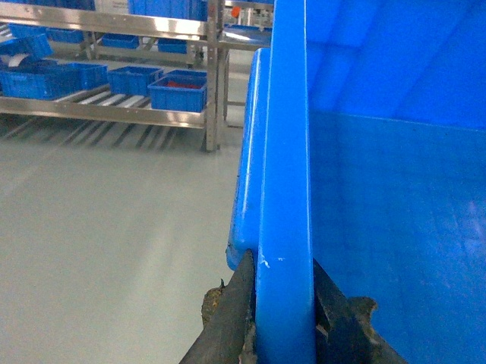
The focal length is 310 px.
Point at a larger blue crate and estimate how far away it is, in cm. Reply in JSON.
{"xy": [26, 83], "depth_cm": 184.9}
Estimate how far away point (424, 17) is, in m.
0.219
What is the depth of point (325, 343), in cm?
7.4
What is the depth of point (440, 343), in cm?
22.3
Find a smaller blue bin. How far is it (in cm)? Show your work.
Location: (193, 102)
Edge pixels: (149, 90), (206, 95)
Size in pixels = √((206 − 149)² + (95 − 90)²) = 57 px
Actual size ≈ 33.2 cm
Depth = focal length × actual size ÷ size in pixels = 310 × 33.2 ÷ 57 = 180.6 cm
